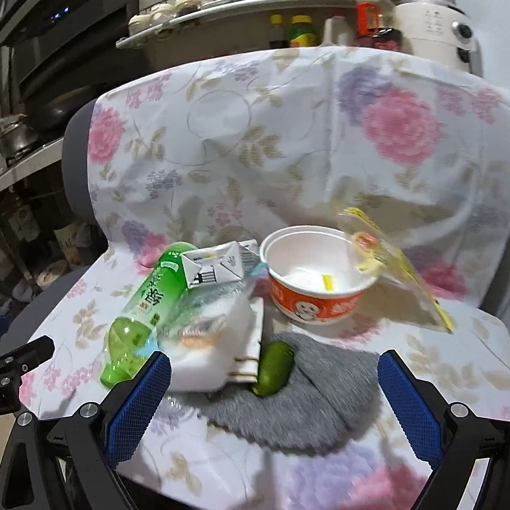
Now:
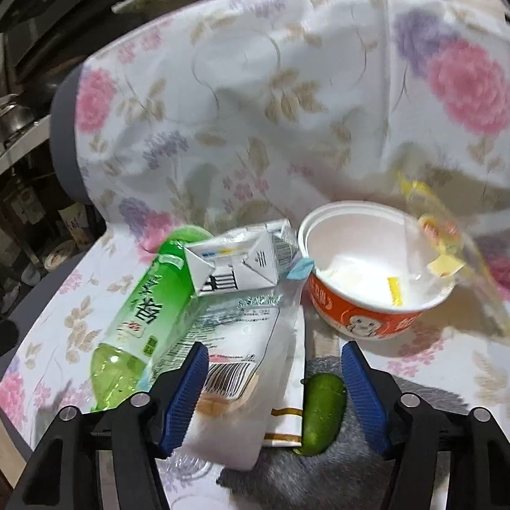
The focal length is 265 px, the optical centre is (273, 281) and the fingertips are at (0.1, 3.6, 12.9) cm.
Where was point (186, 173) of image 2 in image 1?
[180, 203]
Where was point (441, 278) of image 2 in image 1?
[363, 273]
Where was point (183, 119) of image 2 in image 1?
[179, 161]
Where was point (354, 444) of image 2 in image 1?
[298, 387]
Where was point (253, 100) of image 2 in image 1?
[230, 149]
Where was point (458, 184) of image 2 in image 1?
[388, 206]
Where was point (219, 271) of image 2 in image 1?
[204, 270]
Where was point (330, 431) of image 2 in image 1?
[280, 377]
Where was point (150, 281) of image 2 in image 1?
[154, 278]
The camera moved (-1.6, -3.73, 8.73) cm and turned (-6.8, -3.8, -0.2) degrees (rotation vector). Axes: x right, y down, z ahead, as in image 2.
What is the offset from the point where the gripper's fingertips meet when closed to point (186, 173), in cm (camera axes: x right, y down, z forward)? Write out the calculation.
Same point in image 1: (180, 203)
Lens distortion: too large to triangulate
Depth ≈ 28.4 cm
Right of the camera ≈ -10.4 cm
Down from the camera ≈ -12.8 cm
Offset = (right, down, depth) - fingertips = (-10.4, -12.8, 28.4) - (0.1, 3.6, 12.9) = (-10.5, -16.4, 15.5) cm
Between the fingers? no
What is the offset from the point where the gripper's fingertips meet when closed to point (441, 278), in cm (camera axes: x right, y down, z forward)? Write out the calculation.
Same point in image 1: (363, 273)
Lens distortion: too large to triangulate
Depth ≈ 18.2 cm
Right of the camera ≈ 13.5 cm
Down from the camera ≈ -0.2 cm
Offset = (right, down, depth) - fingertips = (13.5, -0.2, 18.2) - (0.1, 3.6, 12.9) = (13.4, -3.8, 5.3) cm
Between the fingers? no
